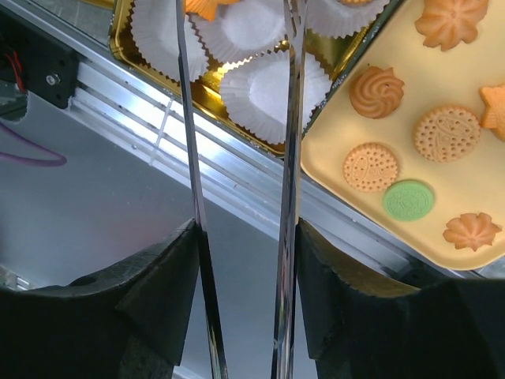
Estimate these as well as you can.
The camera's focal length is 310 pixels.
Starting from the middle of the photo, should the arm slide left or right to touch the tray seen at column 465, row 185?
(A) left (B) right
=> (B) right
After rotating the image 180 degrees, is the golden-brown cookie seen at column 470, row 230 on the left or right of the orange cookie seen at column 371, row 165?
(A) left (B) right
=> (A) left
